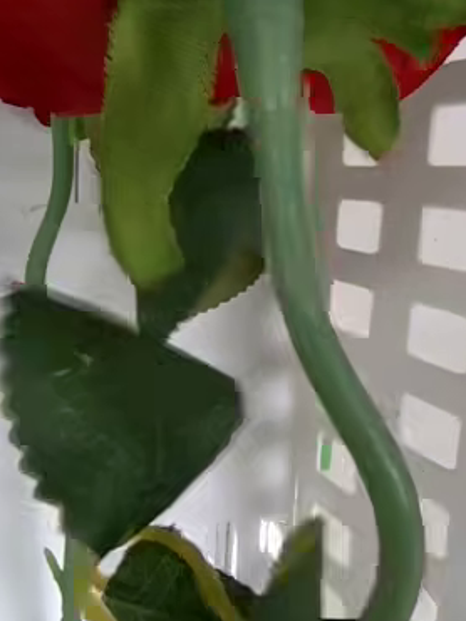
[request] Is it the case that point (426, 260) is closer to the camera than point (181, 513)? True or false?
[reply] true
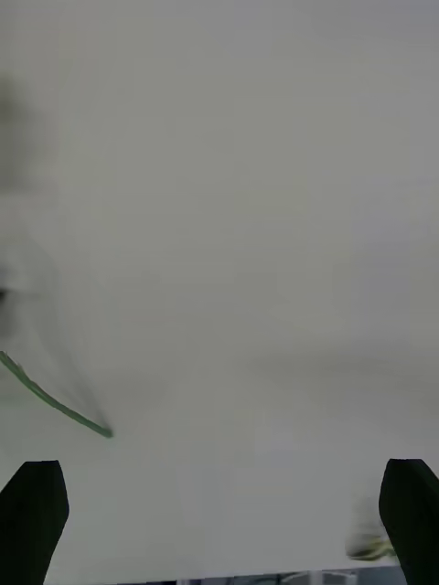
[request] Is it the case that point (317, 70) is closer to the camera than point (303, 430)? True or false?
[reply] true
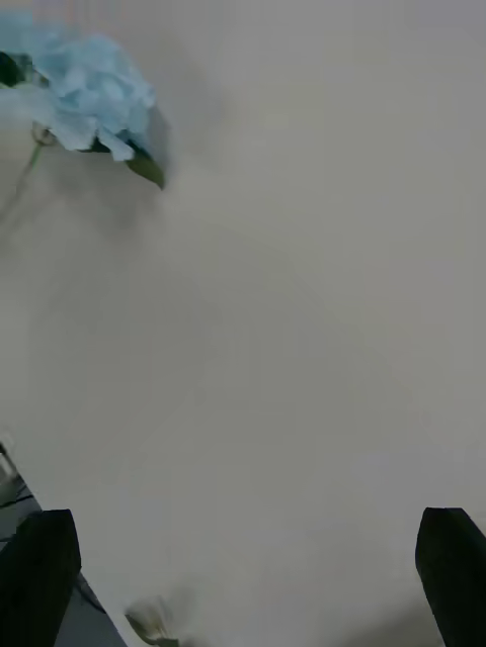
[request] Is it the case that point (251, 21) is closer to the camera than point (175, 563)? True or false?
[reply] true
